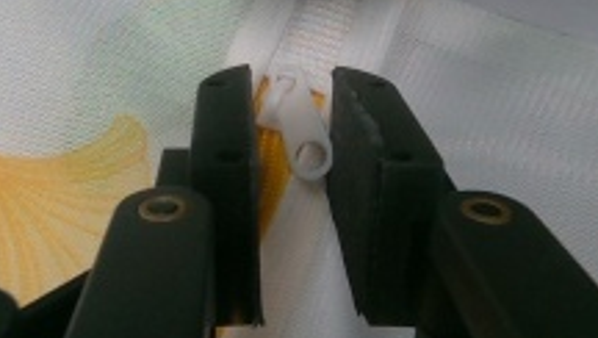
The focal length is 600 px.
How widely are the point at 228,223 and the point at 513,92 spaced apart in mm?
68

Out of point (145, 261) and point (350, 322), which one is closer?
point (145, 261)

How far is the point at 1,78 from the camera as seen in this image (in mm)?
108

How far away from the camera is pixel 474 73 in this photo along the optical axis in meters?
0.11

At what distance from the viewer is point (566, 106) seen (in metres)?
0.11

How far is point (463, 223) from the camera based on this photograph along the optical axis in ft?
0.22

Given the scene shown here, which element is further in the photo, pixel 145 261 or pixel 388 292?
pixel 388 292

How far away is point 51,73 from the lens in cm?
10.9

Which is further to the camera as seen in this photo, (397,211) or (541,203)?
(541,203)

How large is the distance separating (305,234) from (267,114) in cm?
2.1

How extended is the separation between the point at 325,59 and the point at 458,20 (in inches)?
1.08

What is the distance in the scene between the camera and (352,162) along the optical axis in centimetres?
8.3

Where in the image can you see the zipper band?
(358, 23)

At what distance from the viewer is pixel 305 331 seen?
0.10 metres

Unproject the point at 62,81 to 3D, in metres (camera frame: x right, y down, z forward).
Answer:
(-0.045, -0.016, 0.109)

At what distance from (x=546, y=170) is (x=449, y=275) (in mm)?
54

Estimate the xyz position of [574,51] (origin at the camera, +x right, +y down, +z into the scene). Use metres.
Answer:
(0.051, -0.022, 0.114)

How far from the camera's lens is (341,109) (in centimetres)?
9.1
